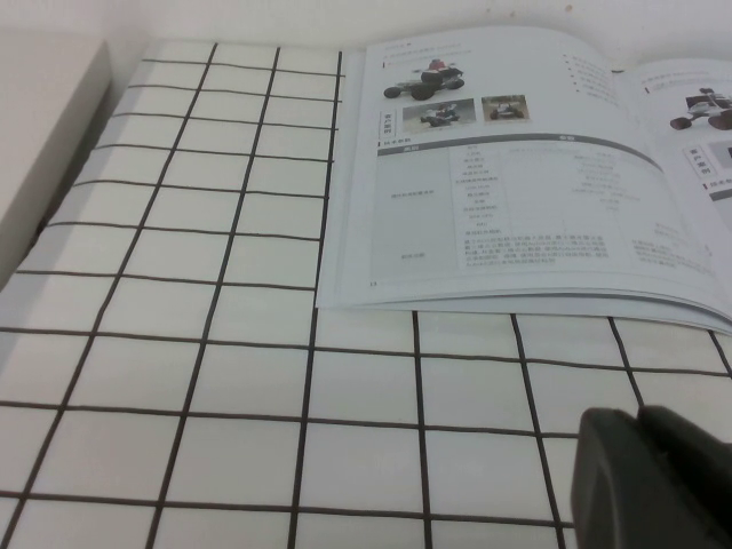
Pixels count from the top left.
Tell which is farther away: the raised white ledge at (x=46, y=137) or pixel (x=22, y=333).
It's the raised white ledge at (x=46, y=137).
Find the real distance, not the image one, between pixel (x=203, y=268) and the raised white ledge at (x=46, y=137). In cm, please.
About 16.3 centimeters, straight-line.
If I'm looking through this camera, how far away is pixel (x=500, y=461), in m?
Estimated at 0.273 meters.
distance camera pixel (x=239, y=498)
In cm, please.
The camera is 25.5 centimeters from pixel (x=239, y=498).
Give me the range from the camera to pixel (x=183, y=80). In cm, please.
The depth is 49.3 centimeters.
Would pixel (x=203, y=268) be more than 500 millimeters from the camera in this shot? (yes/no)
No
